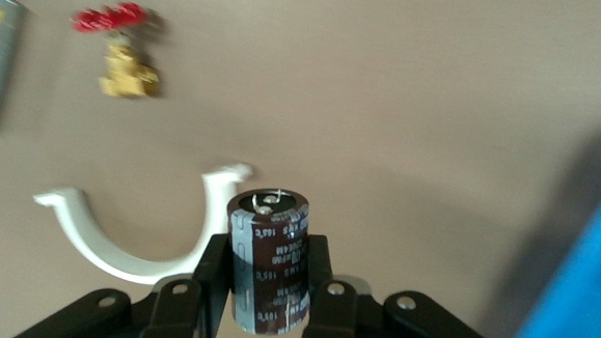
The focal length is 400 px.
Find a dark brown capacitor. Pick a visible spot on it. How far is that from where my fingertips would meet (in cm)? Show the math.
Where the fingertips would meet: pixel (267, 271), depth ≈ 16.4 cm
Dark brown capacitor: pixel (268, 255), depth ≈ 13.9 cm
Forward = object depth - fingertip depth = 13.9 - 16.4 = -2.5 cm
Right of the fingertips ≈ 0.2 cm
Down from the fingertips ≈ -1.5 cm
Total distance = √(forward² + right² + down²) = √((-2.5)² + 0.2² + (-1.5)²) = 2.9 cm
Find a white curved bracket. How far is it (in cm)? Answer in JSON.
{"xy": [105, 251], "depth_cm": 36.7}
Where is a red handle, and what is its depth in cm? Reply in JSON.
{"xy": [111, 19], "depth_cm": 29.3}
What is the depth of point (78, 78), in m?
0.35
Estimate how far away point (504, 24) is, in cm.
27.2
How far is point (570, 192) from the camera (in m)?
0.28
